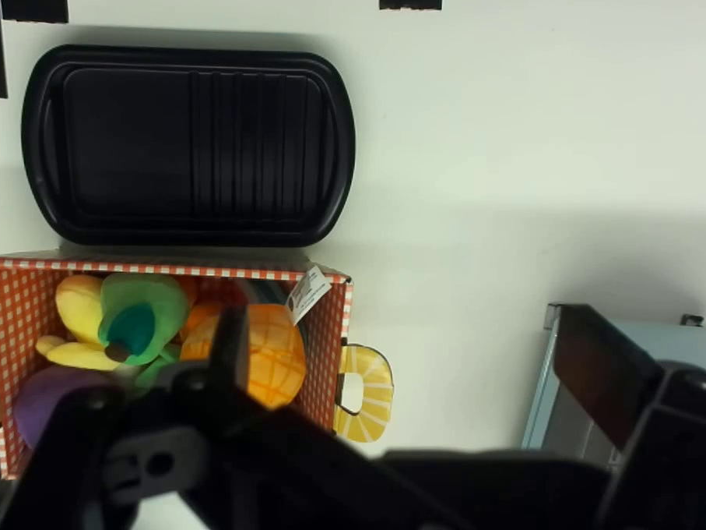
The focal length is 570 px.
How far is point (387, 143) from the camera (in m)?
0.477
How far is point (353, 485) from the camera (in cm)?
8.0
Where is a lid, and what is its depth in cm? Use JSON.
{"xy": [188, 145], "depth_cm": 46.6}
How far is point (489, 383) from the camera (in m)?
0.553
